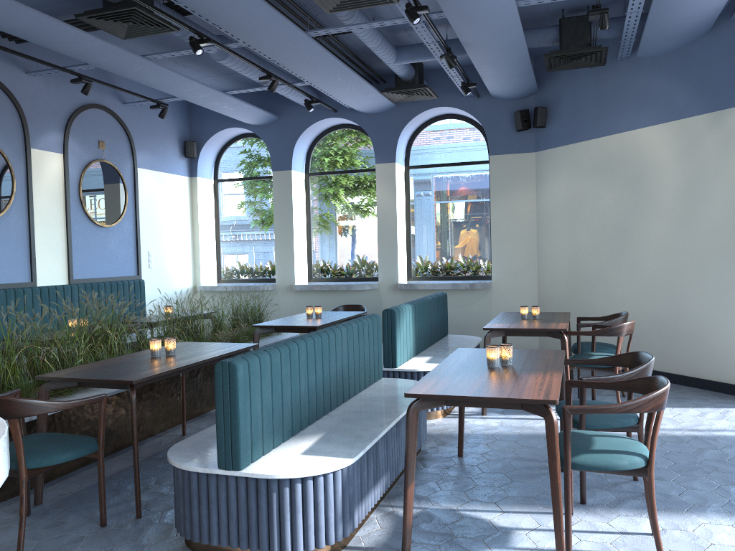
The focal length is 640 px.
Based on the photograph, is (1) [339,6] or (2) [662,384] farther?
(1) [339,6]

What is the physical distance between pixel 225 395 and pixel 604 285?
5.61 metres

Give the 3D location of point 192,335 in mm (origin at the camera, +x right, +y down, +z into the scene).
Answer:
(-1755, 602, 6392)

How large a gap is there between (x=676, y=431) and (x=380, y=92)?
17.0 ft

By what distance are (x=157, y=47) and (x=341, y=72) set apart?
2266mm

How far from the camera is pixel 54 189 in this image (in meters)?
7.34

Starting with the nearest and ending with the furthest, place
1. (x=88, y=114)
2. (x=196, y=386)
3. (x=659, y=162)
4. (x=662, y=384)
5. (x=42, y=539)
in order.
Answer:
(x=662, y=384)
(x=42, y=539)
(x=196, y=386)
(x=659, y=162)
(x=88, y=114)

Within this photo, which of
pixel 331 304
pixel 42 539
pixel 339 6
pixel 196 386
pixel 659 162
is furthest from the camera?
pixel 331 304

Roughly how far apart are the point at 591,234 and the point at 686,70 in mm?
2009

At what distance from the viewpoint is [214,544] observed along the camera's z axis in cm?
295

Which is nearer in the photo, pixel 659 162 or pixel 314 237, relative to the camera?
pixel 659 162

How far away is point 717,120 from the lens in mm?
6030

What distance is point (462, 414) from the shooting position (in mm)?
4347

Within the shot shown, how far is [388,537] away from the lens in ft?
10.4

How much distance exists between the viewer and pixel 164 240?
925 centimetres

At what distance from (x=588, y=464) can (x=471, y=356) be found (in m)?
1.24

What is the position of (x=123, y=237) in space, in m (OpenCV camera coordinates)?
(-3.23, -0.50, 8.44)

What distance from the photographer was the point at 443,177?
917 centimetres

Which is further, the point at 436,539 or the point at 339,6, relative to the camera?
the point at 339,6

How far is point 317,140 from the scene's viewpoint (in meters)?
9.75

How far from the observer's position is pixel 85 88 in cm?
704

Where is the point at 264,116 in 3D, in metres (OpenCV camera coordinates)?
(-1.47, -2.28, 9.11)

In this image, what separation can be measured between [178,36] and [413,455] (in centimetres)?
493
